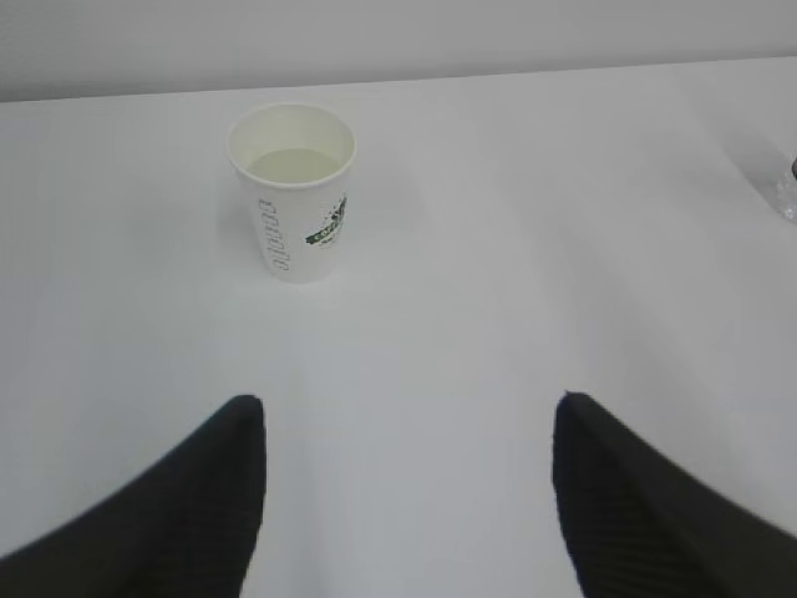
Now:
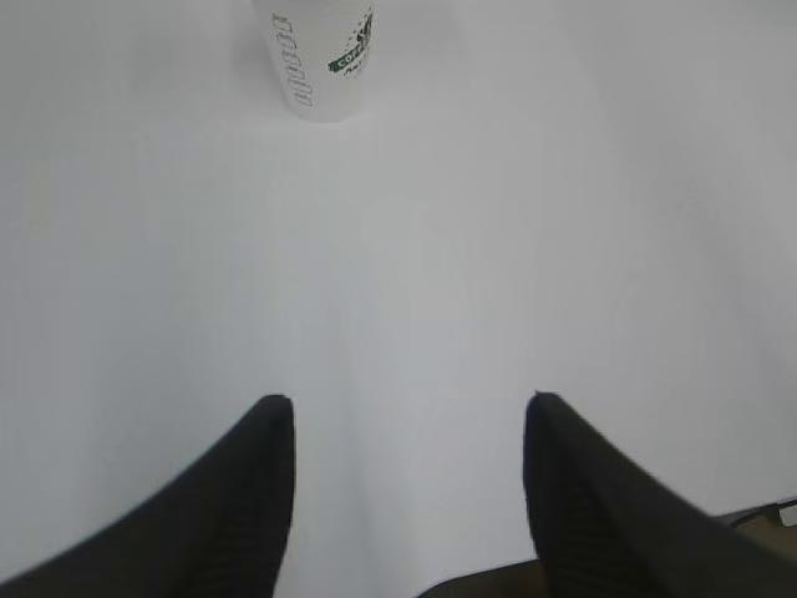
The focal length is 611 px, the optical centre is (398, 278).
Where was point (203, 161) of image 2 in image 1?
[185, 319]
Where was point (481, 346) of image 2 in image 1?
[442, 503]
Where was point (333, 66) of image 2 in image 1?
[310, 239]
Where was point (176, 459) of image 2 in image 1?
out of view
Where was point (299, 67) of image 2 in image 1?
[280, 240]
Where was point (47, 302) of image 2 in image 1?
[22, 457]
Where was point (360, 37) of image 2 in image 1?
[335, 217]
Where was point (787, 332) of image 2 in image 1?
[726, 489]
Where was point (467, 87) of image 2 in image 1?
[430, 255]
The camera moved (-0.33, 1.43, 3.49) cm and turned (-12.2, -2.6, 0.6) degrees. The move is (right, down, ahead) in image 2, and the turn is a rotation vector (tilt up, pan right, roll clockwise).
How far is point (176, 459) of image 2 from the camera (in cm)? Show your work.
Same point in image 1: out of view, so can't triangulate
Depth by eye ~ 32.4 cm
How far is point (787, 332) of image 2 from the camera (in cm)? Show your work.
Same point in image 1: (726, 489)
Lens distortion: small
Without the rotation = (726, 489) rotated by (12.2, 2.6, -0.6) degrees = (747, 351)
Parallax in x = 747 - 787 = -40 px
Pixels from centre = 747 - 398 = 349 px
Depth = (focal length * move right - pixels from centre * move ahead) / parallax = (611 * (-0.33) - 349 * 3.49) / (-40) = (-201.63 - 1218.01) / (-40) = -1419.64 / (-40) = 35.5 cm
